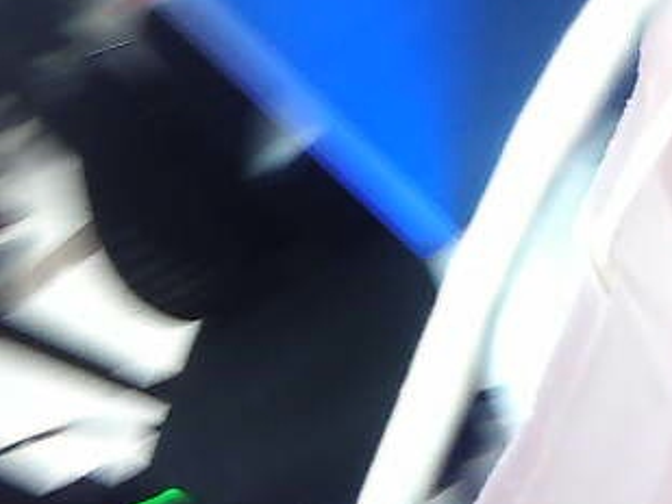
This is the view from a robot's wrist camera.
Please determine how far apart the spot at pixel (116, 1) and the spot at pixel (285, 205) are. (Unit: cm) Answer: 34.9 centimeters.
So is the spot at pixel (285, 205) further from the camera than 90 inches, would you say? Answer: No.
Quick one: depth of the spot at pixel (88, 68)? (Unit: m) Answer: 1.269 meters.
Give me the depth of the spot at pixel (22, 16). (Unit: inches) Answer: 53.0 inches.
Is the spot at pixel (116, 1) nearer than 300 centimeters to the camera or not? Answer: Yes.
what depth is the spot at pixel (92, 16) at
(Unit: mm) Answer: 1290 millimeters.
